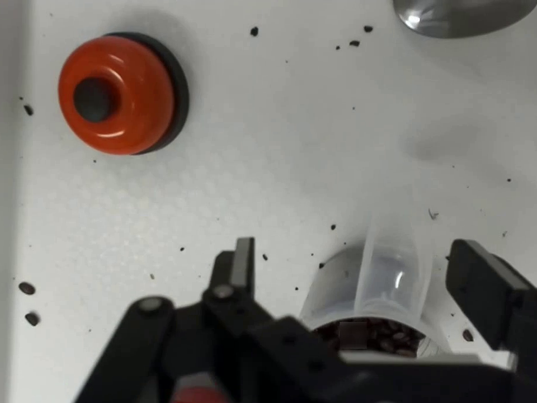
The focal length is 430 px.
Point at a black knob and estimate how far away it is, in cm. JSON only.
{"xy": [94, 100], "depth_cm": 22.3}
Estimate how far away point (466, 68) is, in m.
0.22
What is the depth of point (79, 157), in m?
0.28
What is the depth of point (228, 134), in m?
0.26
